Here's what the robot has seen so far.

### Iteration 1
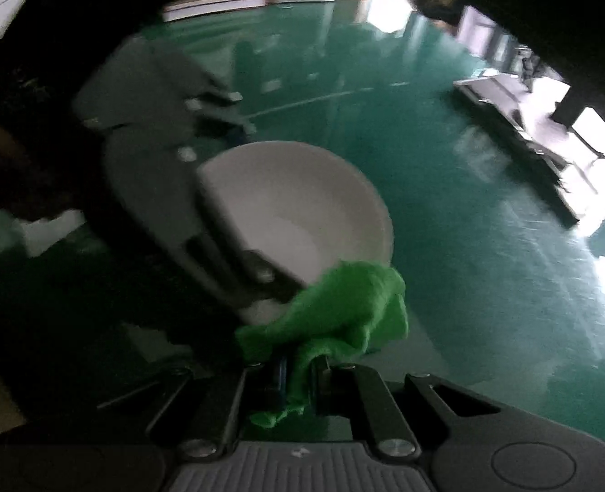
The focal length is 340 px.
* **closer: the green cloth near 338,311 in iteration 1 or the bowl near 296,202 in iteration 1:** The green cloth.

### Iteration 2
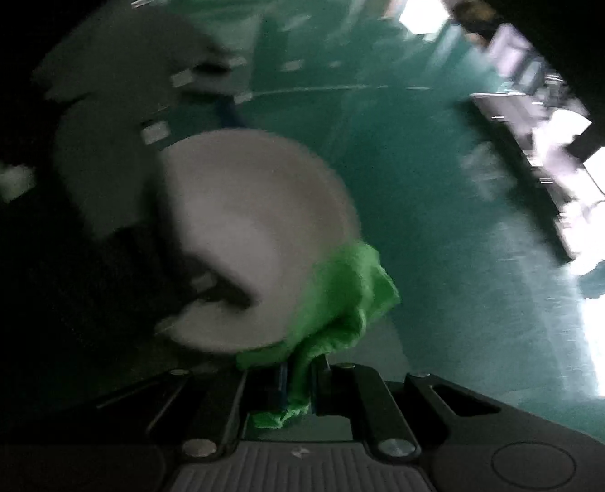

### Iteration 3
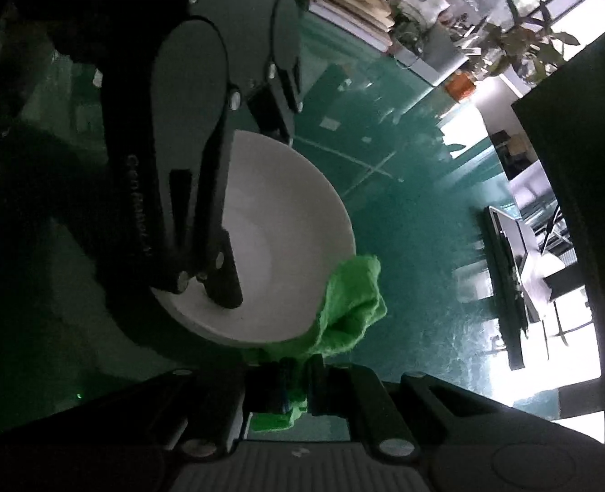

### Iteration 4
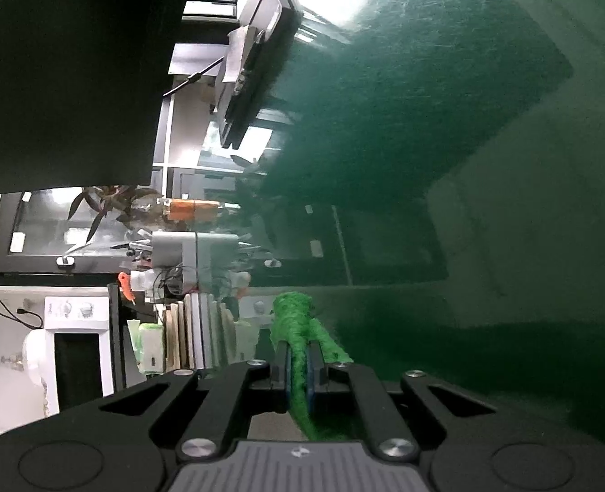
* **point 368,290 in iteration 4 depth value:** 172 mm.
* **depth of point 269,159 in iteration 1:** 170 mm.
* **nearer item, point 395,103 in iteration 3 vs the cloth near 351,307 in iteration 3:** The cloth near 351,307 in iteration 3.
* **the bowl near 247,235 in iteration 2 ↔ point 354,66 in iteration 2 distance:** 240 mm.
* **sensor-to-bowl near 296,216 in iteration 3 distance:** 182 mm.
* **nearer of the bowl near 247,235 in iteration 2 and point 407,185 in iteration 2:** The bowl near 247,235 in iteration 2.
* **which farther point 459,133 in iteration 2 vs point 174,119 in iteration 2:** Point 459,133 in iteration 2.
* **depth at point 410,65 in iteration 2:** 346 mm.
